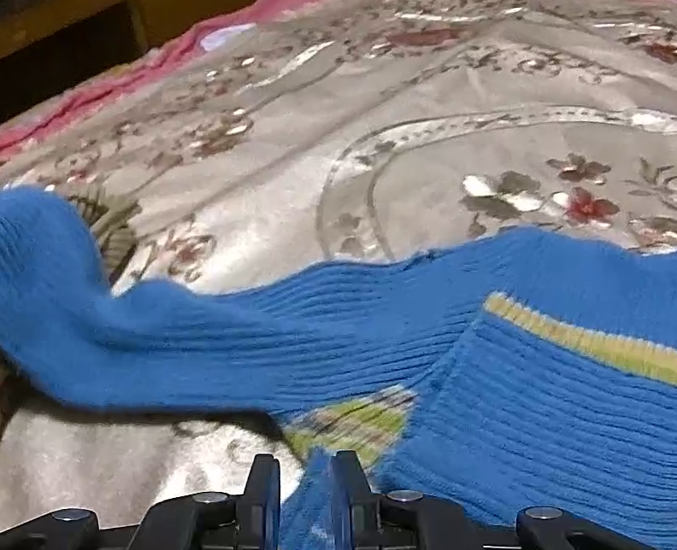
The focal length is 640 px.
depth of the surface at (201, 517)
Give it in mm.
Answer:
89
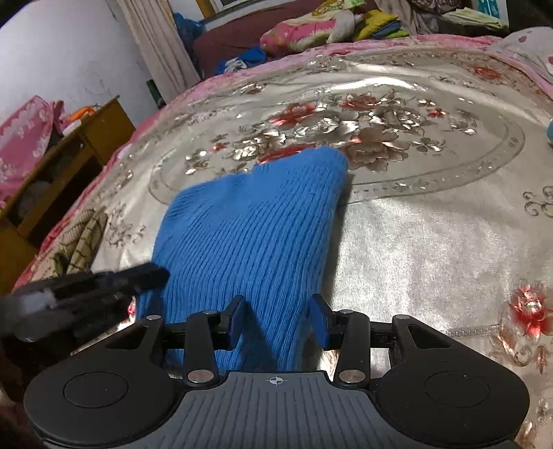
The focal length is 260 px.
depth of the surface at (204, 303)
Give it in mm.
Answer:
178
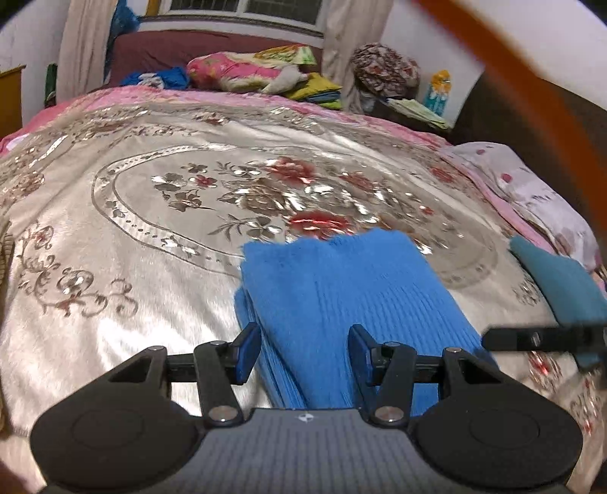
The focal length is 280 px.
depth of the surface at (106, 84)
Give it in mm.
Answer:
1354
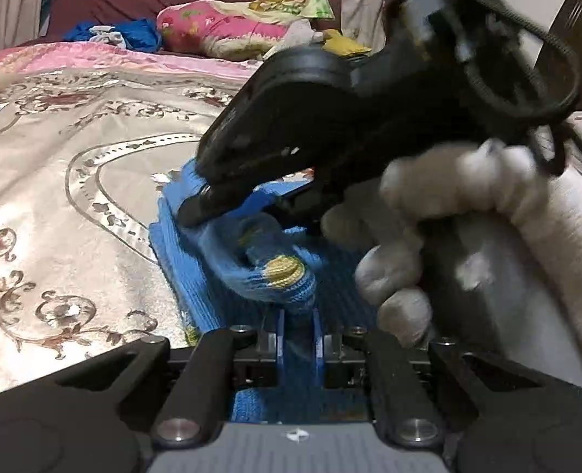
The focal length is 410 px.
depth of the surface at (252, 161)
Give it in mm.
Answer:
173
